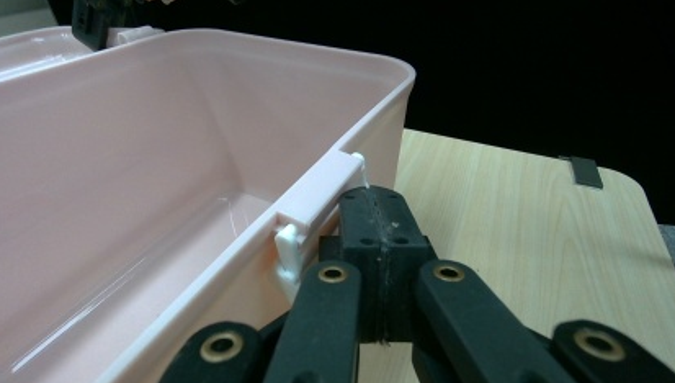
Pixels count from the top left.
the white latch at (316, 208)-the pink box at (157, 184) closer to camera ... white latch
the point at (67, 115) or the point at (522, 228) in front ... point at (67, 115)
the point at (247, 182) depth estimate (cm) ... 28.5
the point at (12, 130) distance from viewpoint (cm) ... 16.4
